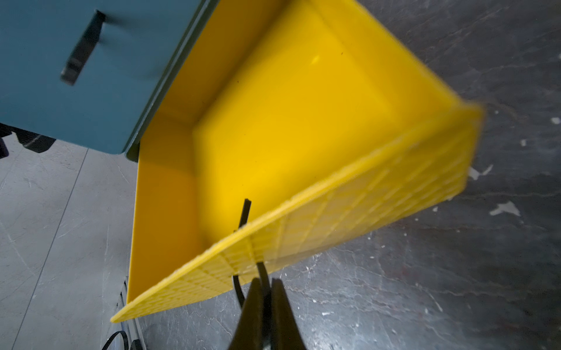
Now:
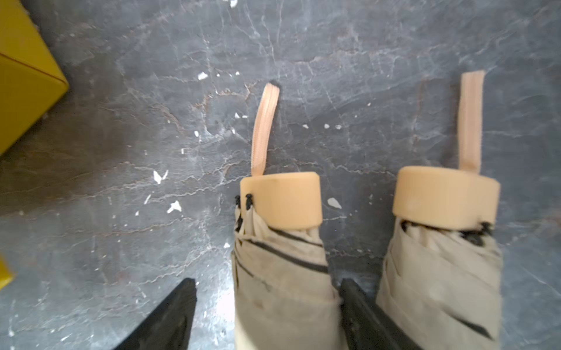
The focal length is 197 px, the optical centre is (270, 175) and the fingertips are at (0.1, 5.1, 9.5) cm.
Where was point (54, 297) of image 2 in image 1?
[321, 270]
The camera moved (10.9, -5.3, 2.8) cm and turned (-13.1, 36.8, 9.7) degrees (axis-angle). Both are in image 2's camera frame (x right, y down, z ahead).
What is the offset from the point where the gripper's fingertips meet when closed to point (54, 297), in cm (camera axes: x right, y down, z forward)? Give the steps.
In image 1: (321, 270)
Lens distortion: small
With the camera's turn undone = (321, 270) rotated by (13.1, -36.8, -9.7) degrees = (202, 221)
Parallax in x = 202 - 54 = 148 px
Pixels from centre = 202 - 270 = -68 px
Depth = (focal length * move right - pixels from centre * move ahead) / parallax = (197 * 10.9 - (-68) * 2.8) / 148 = (2147.3 - (-190.4)) / 148 = 2337.7 / 148 = 15.8 cm
Right of the camera: about -17.4 cm
Down from the camera: about 9.2 cm
From the fingertips = (right, down, depth) - fingertips = (-17.4, 9.2, 15.8) - (0.1, 5.1, 9.5) = (-17.5, 4.1, 6.3) cm
Between the fingers? no
